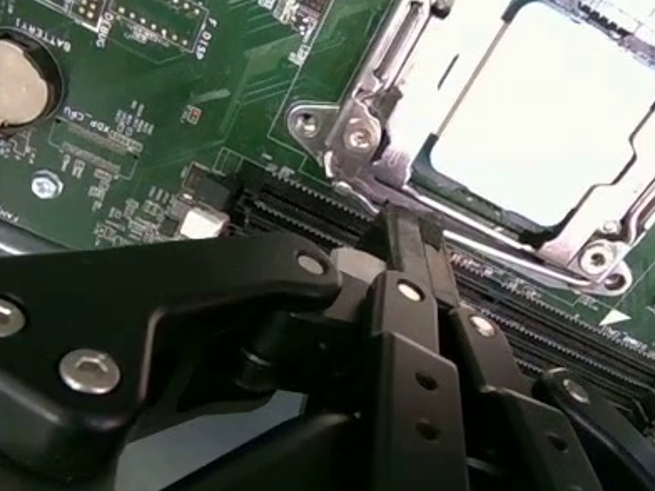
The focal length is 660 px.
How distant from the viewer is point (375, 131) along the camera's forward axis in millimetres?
155

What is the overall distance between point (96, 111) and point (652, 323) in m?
0.160

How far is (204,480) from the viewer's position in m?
0.070

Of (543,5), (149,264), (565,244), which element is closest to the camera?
(149,264)

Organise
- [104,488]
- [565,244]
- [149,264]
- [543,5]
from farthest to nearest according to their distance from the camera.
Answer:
[565,244] → [543,5] → [149,264] → [104,488]

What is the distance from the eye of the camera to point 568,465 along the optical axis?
8.5 centimetres

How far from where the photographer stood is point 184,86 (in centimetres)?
16.0

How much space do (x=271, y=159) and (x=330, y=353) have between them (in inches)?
2.84

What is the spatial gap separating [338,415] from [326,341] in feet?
0.069

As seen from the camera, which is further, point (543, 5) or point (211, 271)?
point (543, 5)

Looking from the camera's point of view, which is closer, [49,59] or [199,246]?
[199,246]

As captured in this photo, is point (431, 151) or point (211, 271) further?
point (431, 151)

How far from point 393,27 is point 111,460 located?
0.360 ft

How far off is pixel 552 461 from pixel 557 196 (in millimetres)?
90

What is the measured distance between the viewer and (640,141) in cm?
15.3

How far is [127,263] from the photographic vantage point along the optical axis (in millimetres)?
91

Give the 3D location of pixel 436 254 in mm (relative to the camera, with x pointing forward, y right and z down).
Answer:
(143, 24, 2)

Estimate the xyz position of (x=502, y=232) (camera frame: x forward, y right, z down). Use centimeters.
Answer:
(17.1, 4.5, -0.3)

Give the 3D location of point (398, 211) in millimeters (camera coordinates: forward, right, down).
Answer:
(156, 17, -8)

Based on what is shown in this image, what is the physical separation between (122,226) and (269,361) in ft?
0.292

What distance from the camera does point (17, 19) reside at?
6.10 inches

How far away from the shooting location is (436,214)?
168 millimetres

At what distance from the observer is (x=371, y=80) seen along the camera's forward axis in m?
0.151
